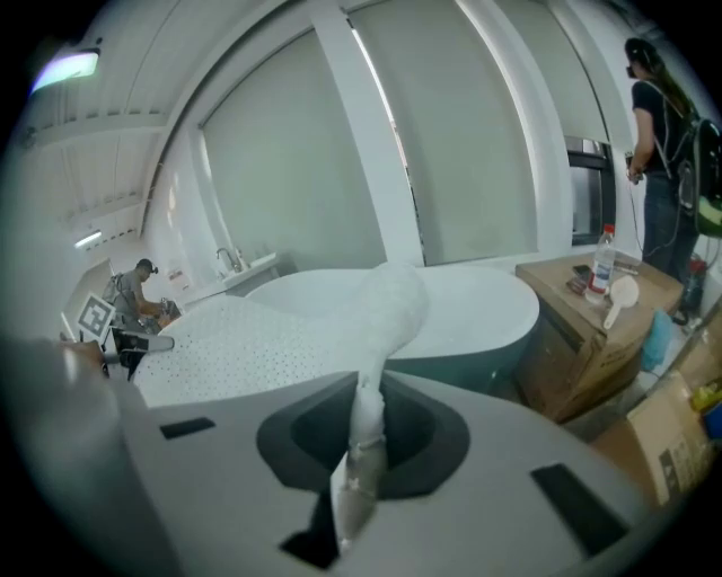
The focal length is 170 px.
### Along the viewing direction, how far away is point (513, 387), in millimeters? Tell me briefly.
Looking through the camera, point (513, 387) is about 581 millimetres away.

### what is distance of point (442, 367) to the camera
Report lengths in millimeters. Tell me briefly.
The distance from the camera to point (442, 367) is 382 millimetres.

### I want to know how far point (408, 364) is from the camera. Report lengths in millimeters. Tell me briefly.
Measured from the camera, point (408, 364) is 388 millimetres away.

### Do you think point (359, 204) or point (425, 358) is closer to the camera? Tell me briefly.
Weighing point (359, 204) against point (425, 358) for camera distance, the nearer is point (425, 358).

